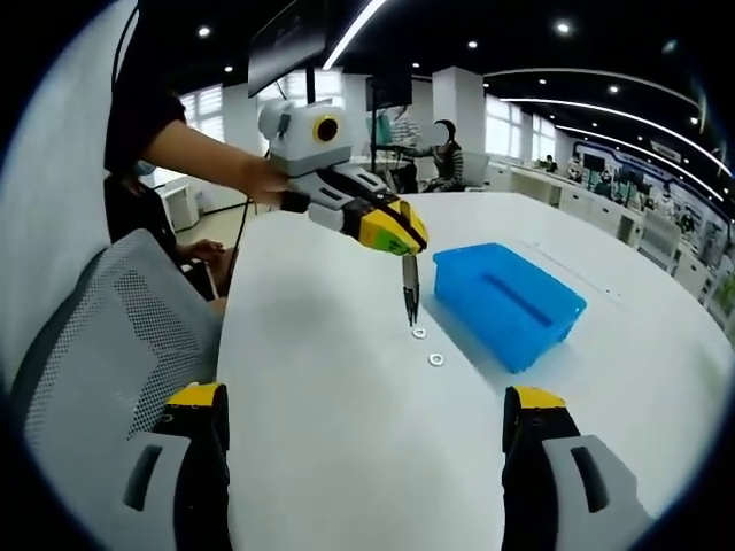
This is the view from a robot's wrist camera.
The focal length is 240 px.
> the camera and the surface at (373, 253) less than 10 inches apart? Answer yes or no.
no
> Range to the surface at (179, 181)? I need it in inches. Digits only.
123.5
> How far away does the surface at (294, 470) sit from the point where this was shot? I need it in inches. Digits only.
4.9
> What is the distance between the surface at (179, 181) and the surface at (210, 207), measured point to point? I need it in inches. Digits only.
33.4
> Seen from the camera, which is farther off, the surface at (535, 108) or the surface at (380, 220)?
surface at (535, 108)
